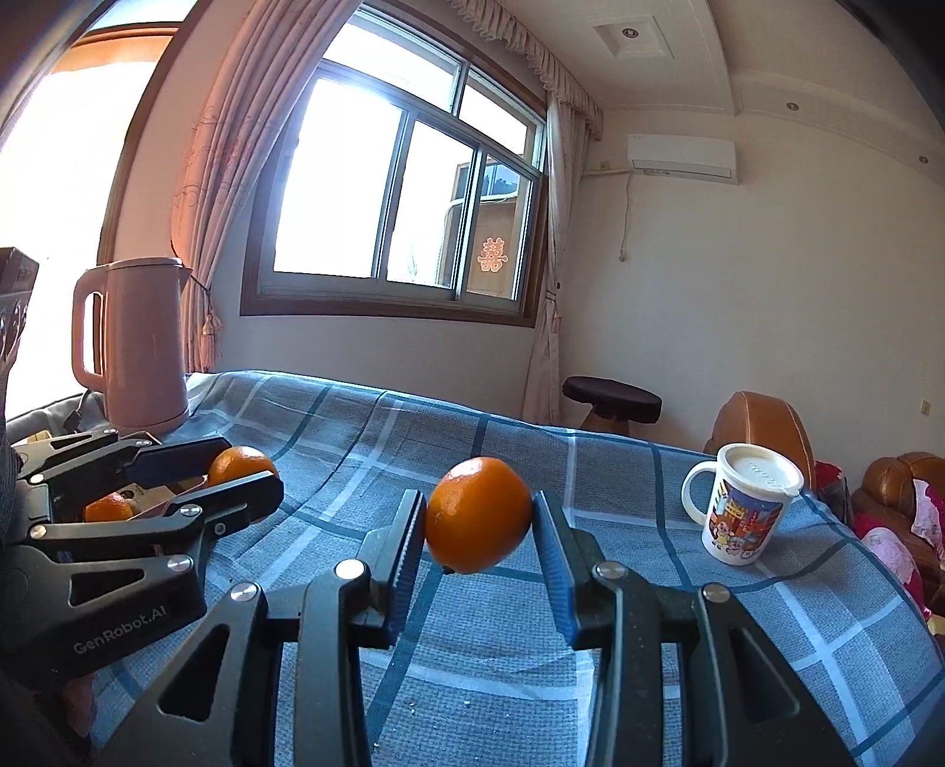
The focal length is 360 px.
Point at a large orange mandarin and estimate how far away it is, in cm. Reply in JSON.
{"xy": [477, 520], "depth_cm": 10.7}
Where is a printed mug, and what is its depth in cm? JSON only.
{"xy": [756, 483], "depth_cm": 23.9}
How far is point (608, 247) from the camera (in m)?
2.260
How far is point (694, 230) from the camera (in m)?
1.860
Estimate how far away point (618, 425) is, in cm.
196.9
